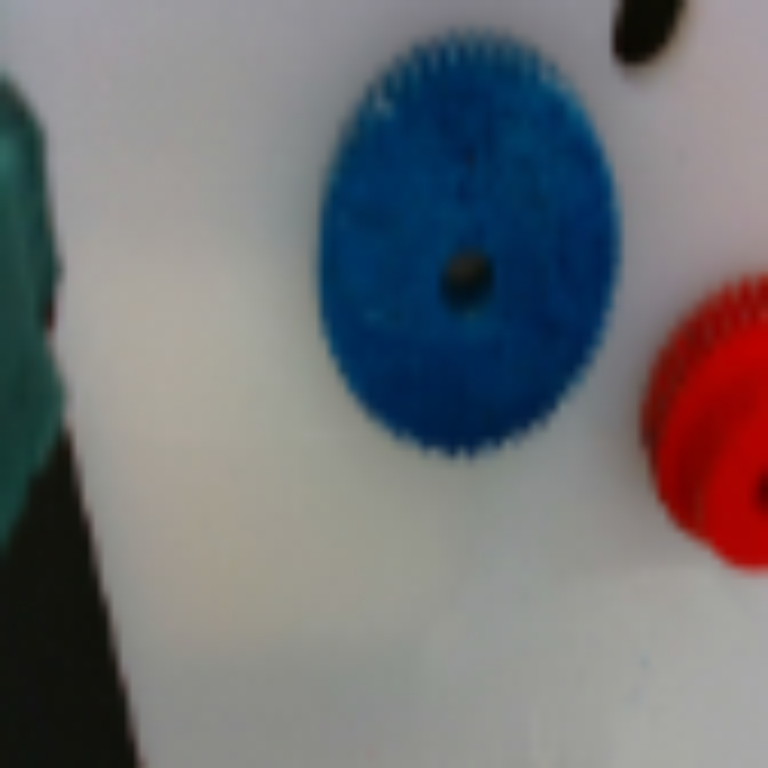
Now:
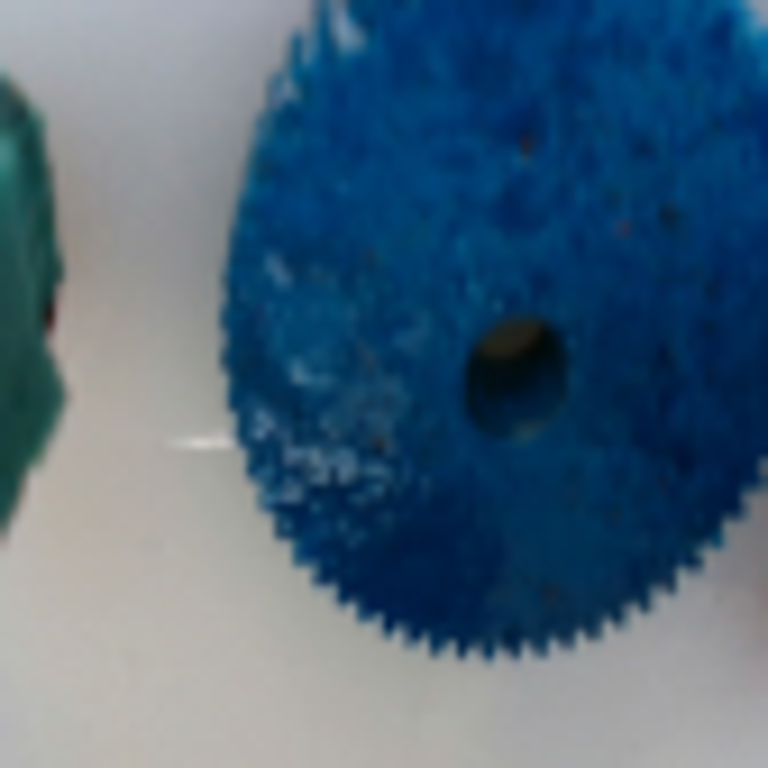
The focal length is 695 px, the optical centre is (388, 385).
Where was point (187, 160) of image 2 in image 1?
[254, 136]
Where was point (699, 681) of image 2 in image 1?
[732, 651]
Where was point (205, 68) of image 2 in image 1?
[274, 49]
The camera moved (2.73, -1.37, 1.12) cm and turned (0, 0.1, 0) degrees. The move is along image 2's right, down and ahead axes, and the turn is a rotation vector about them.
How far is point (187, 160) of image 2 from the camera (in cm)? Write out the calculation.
Same point in image 1: (254, 136)
Lens distortion: too large to triangulate
Depth ≈ 28.8 cm
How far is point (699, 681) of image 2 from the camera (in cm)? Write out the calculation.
Same point in image 1: (732, 651)
Lens distortion: too large to triangulate
Depth ≈ 39.4 cm
